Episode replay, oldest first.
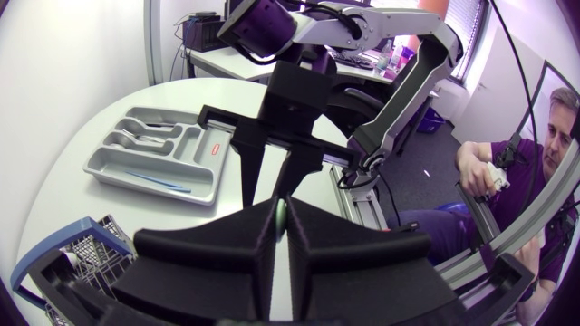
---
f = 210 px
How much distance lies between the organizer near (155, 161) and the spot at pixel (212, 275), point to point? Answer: 464 millimetres
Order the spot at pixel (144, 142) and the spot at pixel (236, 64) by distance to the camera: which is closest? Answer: the spot at pixel (144, 142)
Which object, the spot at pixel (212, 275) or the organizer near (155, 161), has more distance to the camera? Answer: the organizer near (155, 161)
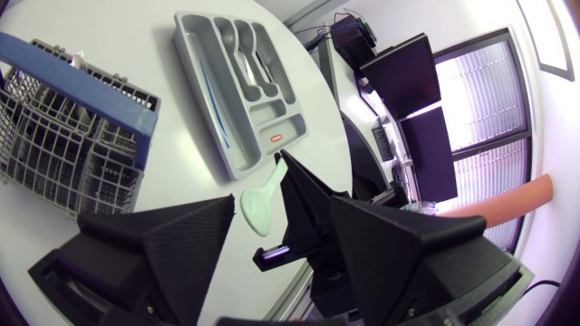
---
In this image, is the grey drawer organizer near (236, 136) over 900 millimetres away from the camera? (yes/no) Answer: no
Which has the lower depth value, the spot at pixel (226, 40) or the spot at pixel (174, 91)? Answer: the spot at pixel (174, 91)
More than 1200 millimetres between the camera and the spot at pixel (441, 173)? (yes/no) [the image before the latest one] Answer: yes
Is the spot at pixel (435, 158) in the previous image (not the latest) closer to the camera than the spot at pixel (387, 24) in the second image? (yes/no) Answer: no
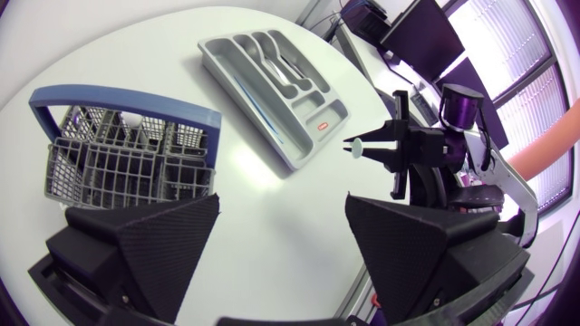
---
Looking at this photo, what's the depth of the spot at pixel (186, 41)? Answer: 452 millimetres
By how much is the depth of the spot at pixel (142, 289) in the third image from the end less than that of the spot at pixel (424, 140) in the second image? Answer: 1351 millimetres
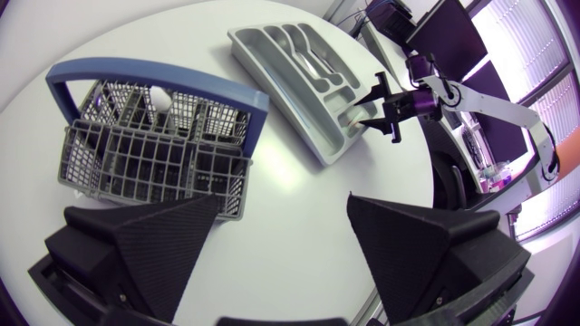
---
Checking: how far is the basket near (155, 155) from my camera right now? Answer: 172 millimetres
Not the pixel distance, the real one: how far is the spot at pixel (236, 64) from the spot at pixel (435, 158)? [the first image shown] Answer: 2313 millimetres
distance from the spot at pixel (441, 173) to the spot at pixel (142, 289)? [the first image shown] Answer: 2490 millimetres
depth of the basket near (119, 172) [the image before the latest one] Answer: 166 millimetres
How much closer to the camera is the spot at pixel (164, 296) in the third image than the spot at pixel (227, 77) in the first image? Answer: 947 millimetres
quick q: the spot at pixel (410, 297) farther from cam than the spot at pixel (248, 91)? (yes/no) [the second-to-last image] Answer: no
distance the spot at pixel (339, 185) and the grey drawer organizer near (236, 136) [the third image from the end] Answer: 421 millimetres
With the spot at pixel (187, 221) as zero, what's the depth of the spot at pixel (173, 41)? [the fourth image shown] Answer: 319 millimetres
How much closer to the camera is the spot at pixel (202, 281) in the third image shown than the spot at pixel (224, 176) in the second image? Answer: 118 millimetres
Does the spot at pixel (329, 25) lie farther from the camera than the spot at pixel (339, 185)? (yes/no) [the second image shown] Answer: yes
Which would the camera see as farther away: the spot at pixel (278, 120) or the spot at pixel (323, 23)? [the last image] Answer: the spot at pixel (323, 23)
